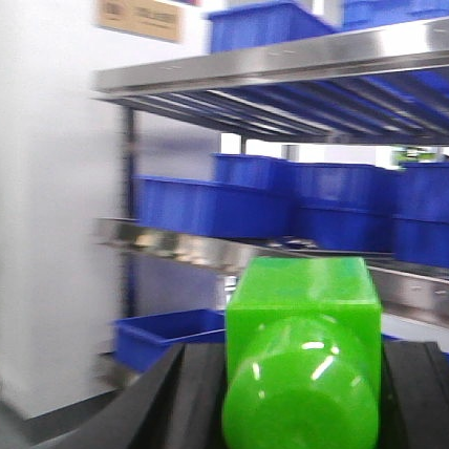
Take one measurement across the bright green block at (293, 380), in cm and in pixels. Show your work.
Actual size ≈ 2.8 cm
Endpoints: (227, 380), (380, 380)
Size in the image = 380 - 227 = 153 px
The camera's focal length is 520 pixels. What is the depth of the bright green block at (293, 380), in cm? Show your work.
Distance = focal length * actual size / size in the image = 520 * 2.8 / 153 = 9.5 cm
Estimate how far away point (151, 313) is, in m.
2.26
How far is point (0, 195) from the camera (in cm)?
200.6
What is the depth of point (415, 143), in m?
2.04
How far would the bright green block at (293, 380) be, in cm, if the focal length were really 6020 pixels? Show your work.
Distance = focal length * actual size / size in the image = 6020 * 2.8 / 153 = 110.2 cm
